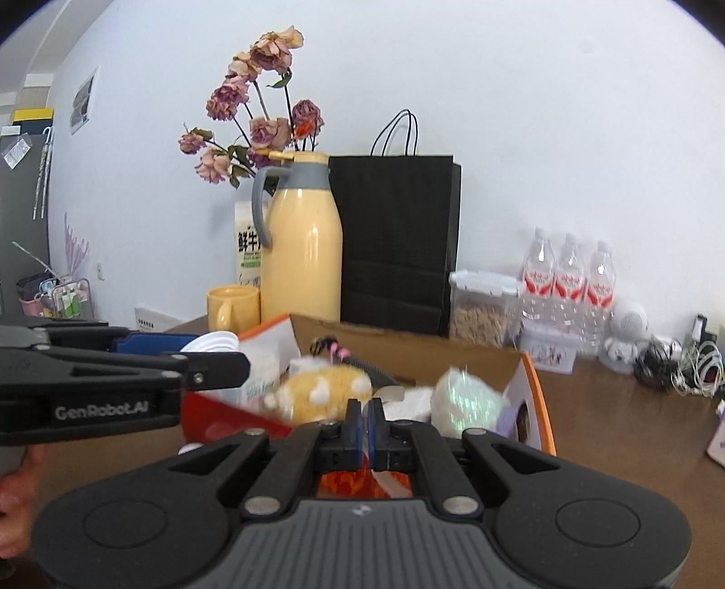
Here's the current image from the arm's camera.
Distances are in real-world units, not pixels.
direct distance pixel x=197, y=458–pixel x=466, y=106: 71cm.
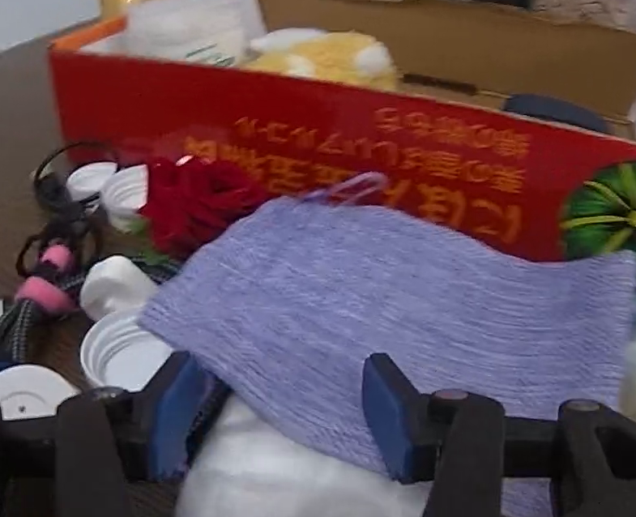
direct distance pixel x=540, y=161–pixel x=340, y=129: 8cm.
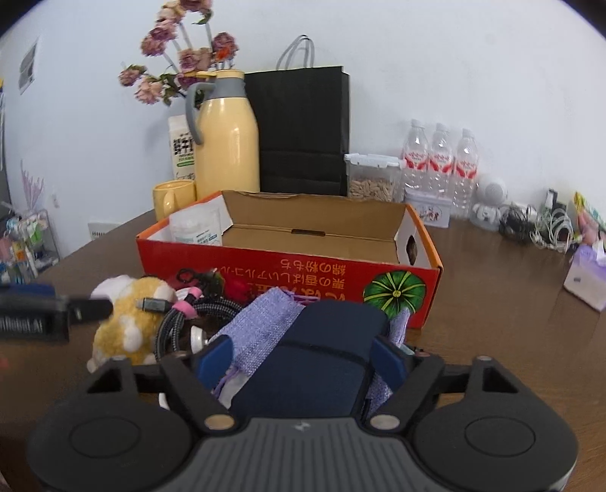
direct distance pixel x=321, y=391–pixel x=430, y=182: 59cm.
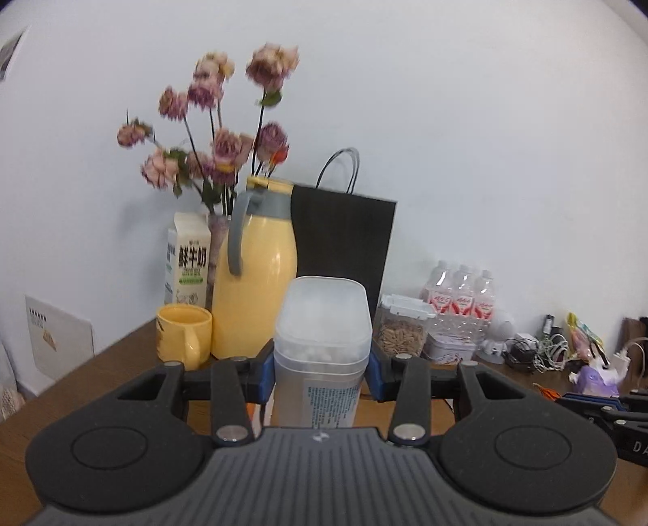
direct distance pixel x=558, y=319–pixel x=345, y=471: 99cm.
